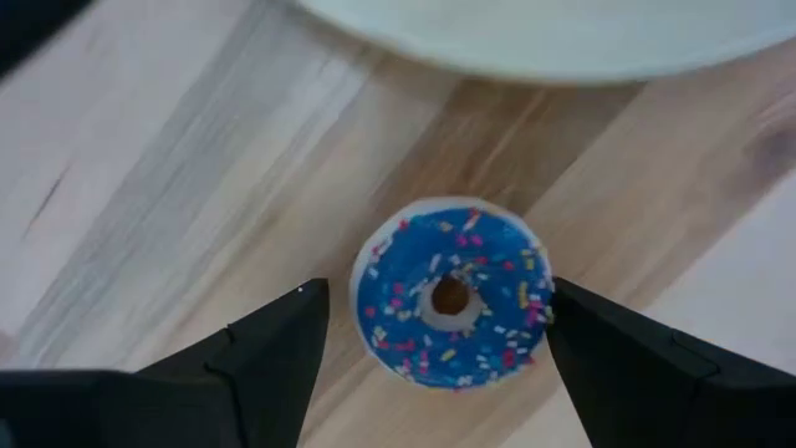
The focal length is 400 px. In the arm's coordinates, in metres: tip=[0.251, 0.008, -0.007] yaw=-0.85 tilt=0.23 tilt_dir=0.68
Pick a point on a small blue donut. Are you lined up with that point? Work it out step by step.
Small blue donut: at (450, 310)
Spot straight below the gripper: (438, 298)
Offset right in the image: about 0.002 m
Offset up in the image: about 0.001 m
Image right, in the arm's axes = (cos(yaw), sin(yaw)) = (cos(-0.85), sin(-0.85)) = (0.660, -0.751)
Image up, in the arm's axes = (-sin(yaw), cos(yaw)) = (0.751, 0.660)
Move = offset right * image right + offset up * image up = 0.002 * (0.660, -0.751) + 0.001 * (0.751, 0.660) = (0.002, -0.001) m
Goal = tip + move = (0.251, 0.008) + (0.002, -0.001) = (0.253, 0.007) m
Distance to move = sqrt(0.002^2 + (-0.001)^2) = 0.002 m
Lined up (within 0.02 m)? 0.002 < 0.02, so yes
